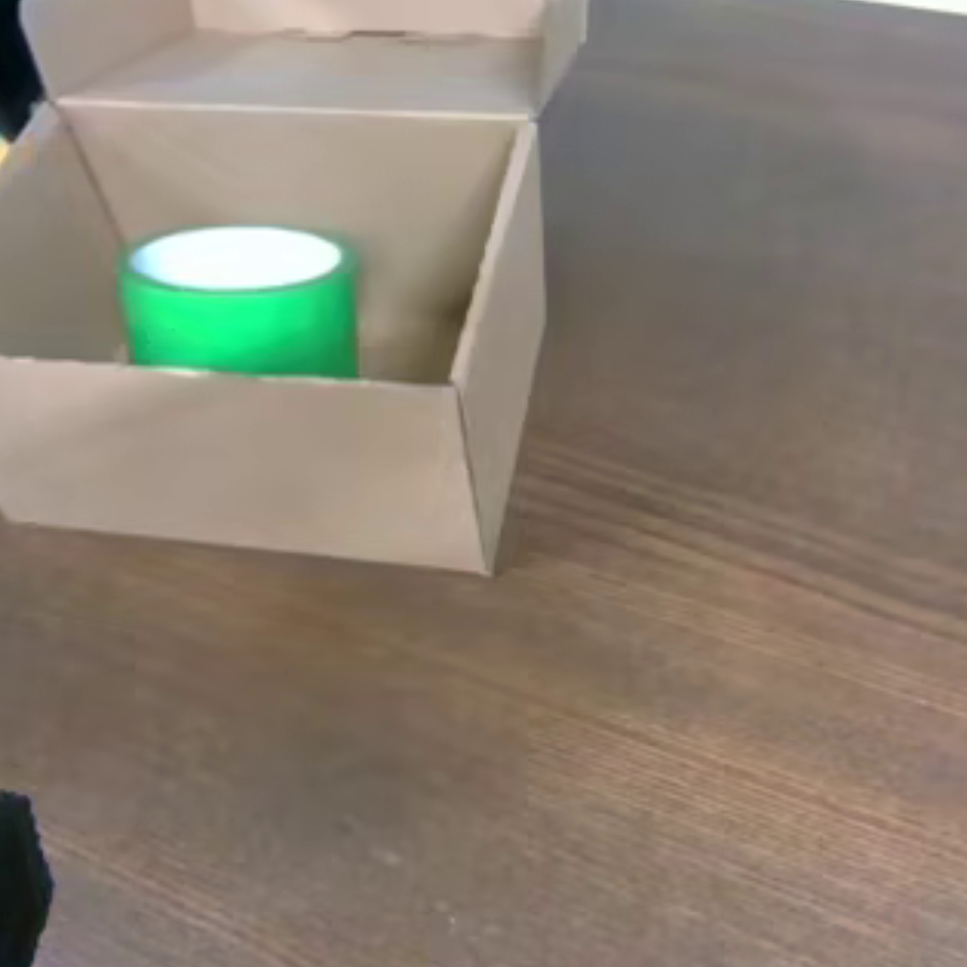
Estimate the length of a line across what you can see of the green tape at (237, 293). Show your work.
Real size ≈ 8.1 cm
Edges: (124, 302), (354, 302)
Apparent size = 354 - 124 = 230 px
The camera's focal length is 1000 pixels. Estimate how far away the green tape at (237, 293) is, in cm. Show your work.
Distance from the camera = focal length * real size / apparent size = 1000 * 8.1 / 230 = 35.2 cm
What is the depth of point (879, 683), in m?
0.33
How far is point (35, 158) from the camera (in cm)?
37.5
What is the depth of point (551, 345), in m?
0.43
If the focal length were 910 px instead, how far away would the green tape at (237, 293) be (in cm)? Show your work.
Distance from the camera = focal length * real size / apparent size = 910 * 8.1 / 230 = 32.0 cm
